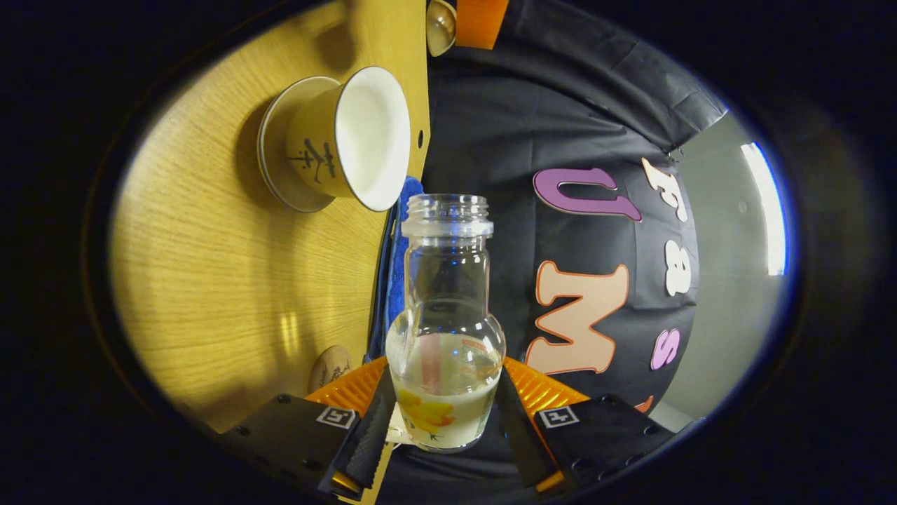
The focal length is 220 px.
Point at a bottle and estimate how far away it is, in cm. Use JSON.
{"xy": [443, 335], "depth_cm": 9.3}
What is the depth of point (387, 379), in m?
0.107
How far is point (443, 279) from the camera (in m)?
0.093
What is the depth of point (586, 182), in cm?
61.4
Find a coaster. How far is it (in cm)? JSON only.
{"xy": [310, 197], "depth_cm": 12.0}
